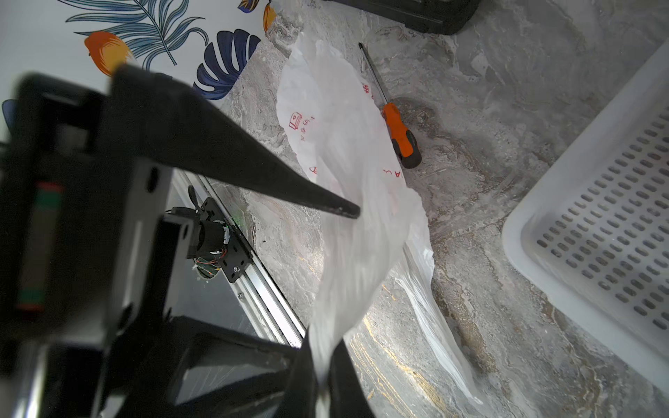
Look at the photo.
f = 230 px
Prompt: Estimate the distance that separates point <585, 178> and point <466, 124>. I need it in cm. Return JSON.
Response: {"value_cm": 14.7}

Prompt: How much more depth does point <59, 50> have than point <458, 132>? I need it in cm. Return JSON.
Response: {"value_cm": 6.5}

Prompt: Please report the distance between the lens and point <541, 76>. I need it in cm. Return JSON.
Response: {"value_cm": 31.4}

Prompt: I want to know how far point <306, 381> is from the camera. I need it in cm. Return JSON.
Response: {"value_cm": 6.6}

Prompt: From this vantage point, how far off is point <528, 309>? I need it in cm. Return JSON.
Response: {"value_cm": 28.8}

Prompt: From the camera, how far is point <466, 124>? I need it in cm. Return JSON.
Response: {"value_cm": 34.6}

